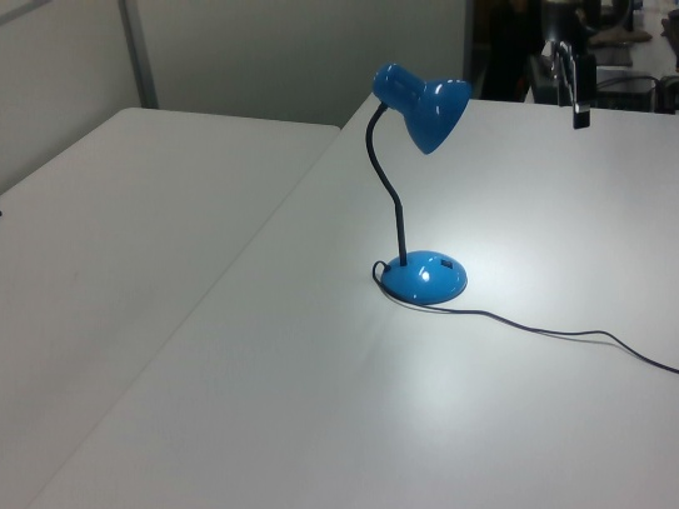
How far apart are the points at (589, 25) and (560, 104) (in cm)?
15.2
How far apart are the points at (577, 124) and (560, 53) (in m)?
0.101
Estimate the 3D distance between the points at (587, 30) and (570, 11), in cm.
3.4
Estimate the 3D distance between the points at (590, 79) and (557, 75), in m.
0.113
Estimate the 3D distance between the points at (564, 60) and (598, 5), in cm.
7.7
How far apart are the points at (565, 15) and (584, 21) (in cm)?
2.6
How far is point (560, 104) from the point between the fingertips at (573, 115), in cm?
4.3
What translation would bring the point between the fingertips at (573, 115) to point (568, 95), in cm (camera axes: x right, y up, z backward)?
0.1, 3.6, -2.7
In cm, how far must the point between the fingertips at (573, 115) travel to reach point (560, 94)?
4.7
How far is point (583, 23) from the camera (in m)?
0.978
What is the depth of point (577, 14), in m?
0.975
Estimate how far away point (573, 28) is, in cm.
98.1
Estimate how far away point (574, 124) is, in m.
1.040
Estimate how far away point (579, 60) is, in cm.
97.5
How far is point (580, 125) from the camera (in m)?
1.035
